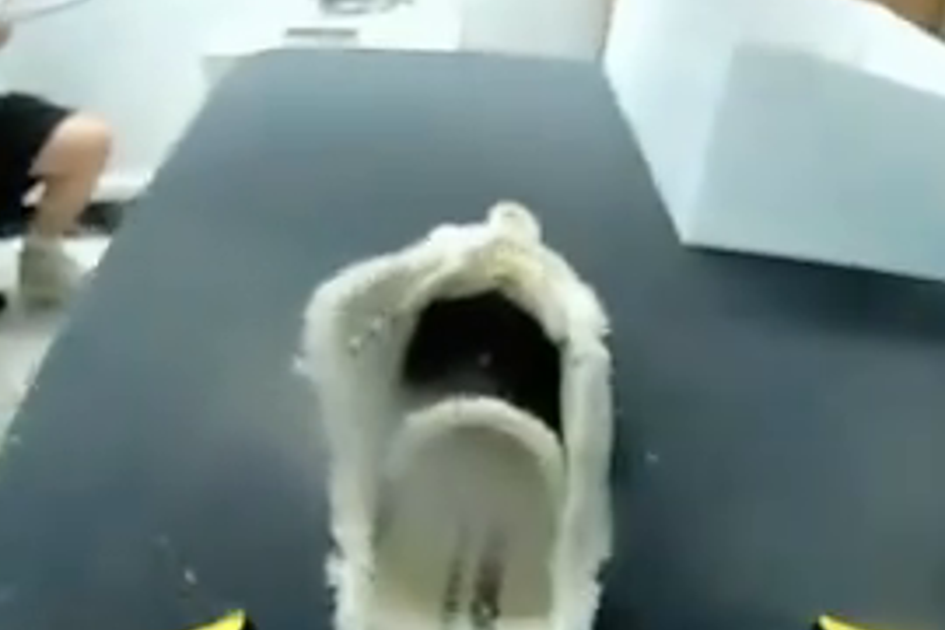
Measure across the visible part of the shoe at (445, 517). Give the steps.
Actual size ≈ 7.9 cm
Opposite edges: (330, 528), (609, 503)
Size in the image = √((609 − 330)² + (528 − 503)²) = 280 px
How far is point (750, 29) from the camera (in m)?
0.726
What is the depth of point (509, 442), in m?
0.228
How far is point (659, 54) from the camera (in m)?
0.538
